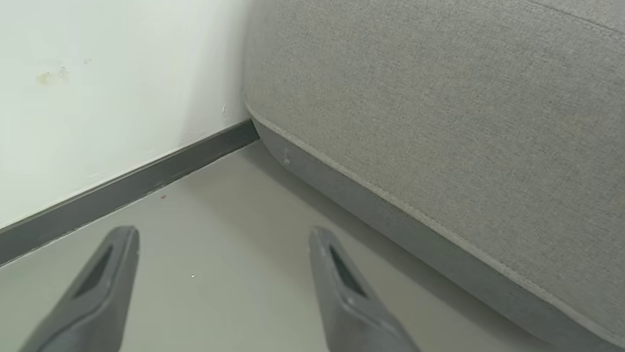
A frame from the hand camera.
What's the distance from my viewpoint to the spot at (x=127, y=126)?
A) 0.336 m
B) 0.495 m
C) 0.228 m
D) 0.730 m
B
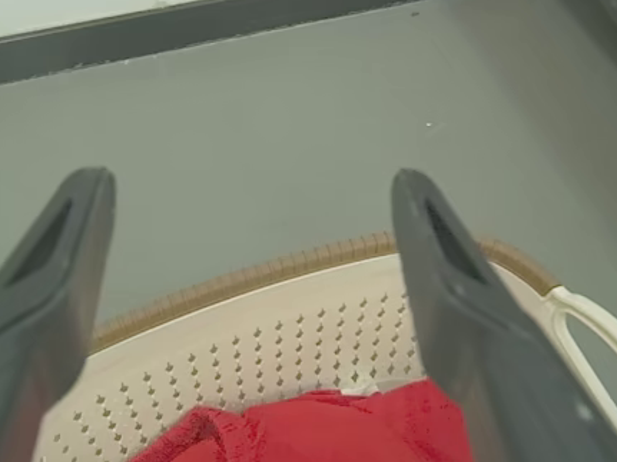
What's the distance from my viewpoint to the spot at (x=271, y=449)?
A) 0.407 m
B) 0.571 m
A
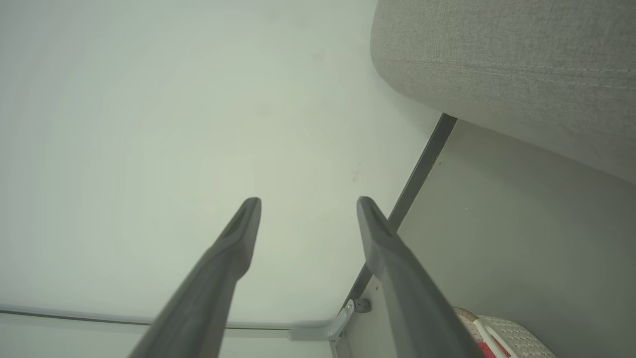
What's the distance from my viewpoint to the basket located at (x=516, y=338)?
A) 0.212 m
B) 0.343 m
B
